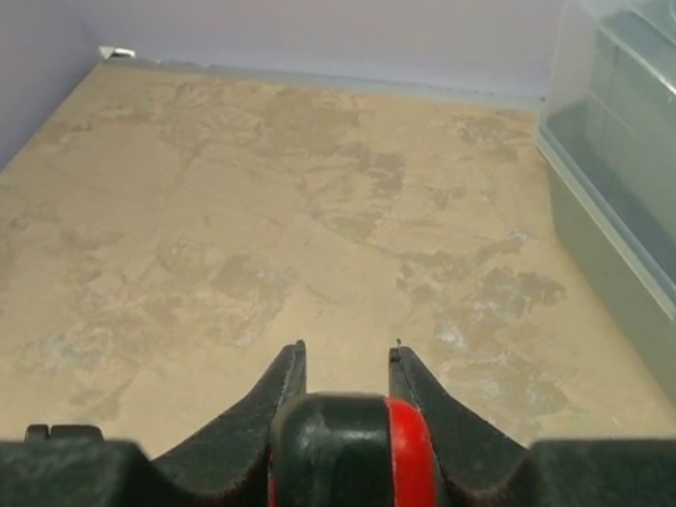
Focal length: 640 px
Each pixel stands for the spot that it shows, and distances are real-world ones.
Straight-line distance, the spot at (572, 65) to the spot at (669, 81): 8 cm.
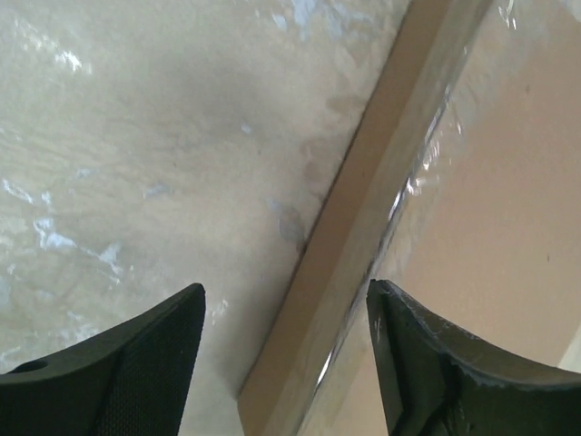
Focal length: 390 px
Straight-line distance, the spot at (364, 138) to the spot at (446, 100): 5 cm.
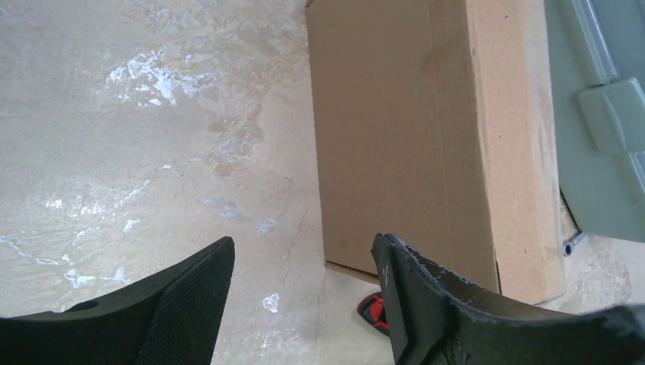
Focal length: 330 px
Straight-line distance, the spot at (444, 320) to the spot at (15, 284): 28 cm.
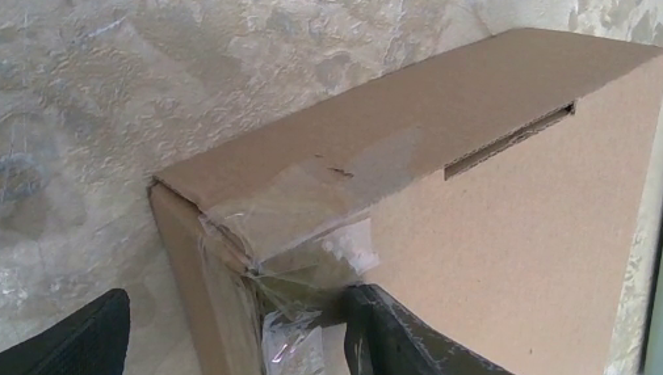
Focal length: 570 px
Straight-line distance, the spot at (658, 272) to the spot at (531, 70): 36 cm.
